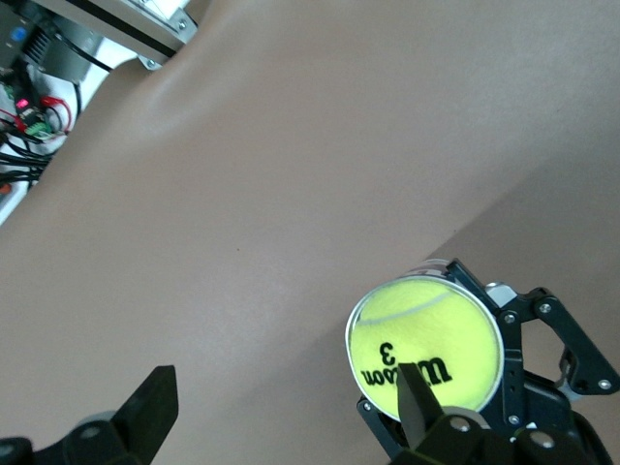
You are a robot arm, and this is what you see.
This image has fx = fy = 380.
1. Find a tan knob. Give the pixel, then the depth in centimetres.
I can't spot any tan knob.
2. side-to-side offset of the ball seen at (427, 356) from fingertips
Probably 6.9 centimeters right.
